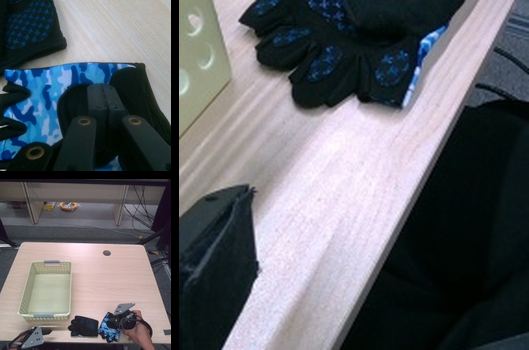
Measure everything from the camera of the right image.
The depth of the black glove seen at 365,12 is 18.0 centimeters.
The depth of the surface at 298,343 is 12.0 centimeters.
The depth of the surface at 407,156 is 15.6 centimeters.
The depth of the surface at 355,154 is 15.7 centimeters.
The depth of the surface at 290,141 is 16.0 centimeters.
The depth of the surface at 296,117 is 16.7 centimeters.
